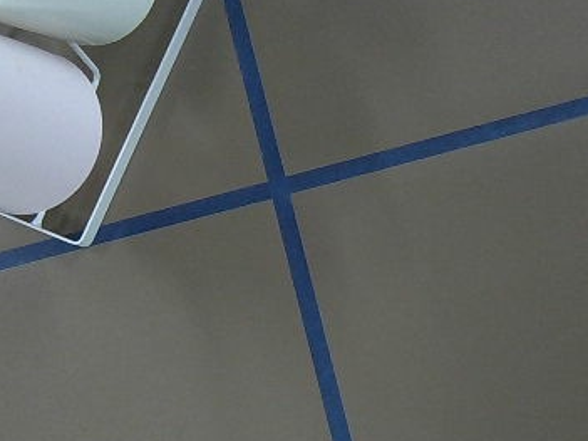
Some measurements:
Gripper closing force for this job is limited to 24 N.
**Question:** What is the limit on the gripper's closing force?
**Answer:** 24 N

**Question:** Is the surface at (30,240) more than 20 centimeters from where the picture was taken?
**Answer:** yes

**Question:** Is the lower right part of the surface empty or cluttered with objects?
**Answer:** Empty

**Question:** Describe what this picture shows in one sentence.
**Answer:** A grey-brown surface is marked with two crossing blue lines, and a white wire rack holding pale, rounded objects sits at the upper left.

**Question:** Checking: how far is the cup rack at (149,103) from my camera right now?
**Answer:** Around 44.2 centimeters.

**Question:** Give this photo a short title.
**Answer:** Rack beside crossed blue lines

**Question:** Find the real distance, not the image one, between the cup rack at (149,103) and the surface at (406,29).
**Answer:** Roughly 14.9 centimeters.

**Question:** Measure how far the surface at (30,240) and the surface at (299,347) are from each other.
**Answer:** Close to 16.1 centimeters.

